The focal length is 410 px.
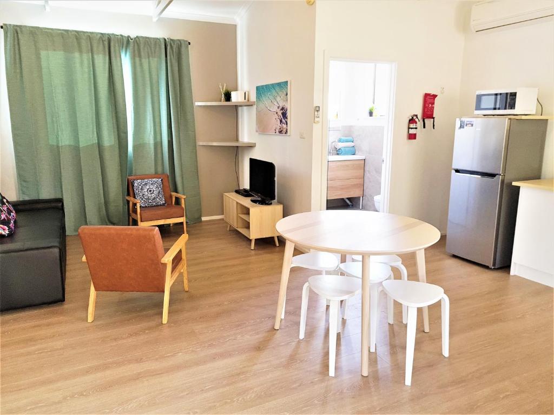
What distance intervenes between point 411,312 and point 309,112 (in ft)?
8.15

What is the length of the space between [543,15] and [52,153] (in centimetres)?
541

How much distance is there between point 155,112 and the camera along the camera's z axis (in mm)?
5371

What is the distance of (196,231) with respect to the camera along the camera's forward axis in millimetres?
5461

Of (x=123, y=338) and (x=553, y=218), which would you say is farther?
(x=553, y=218)

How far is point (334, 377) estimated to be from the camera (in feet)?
7.62

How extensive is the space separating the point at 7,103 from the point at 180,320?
12.0ft

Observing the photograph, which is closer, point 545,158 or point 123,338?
point 123,338

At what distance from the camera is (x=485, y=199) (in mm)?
3965

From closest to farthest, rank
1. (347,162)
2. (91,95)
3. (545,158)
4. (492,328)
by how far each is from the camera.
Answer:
(492,328) < (545,158) < (91,95) < (347,162)

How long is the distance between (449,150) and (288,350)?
3522 mm

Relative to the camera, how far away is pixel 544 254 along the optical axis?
3607mm

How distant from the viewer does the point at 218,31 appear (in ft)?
18.4

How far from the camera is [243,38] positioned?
18.4ft

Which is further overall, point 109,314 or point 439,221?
point 439,221

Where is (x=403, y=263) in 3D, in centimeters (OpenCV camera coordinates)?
(128, 57, 417)

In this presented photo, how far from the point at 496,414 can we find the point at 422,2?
13.2ft

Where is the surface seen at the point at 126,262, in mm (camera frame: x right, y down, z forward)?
(-1033, 378, 2852)

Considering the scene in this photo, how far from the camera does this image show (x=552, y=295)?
11.2 feet

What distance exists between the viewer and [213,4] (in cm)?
514

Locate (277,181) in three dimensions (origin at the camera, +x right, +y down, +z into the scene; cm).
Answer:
(0, -31, 503)

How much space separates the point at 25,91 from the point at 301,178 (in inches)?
131

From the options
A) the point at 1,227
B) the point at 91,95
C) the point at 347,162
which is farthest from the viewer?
the point at 347,162
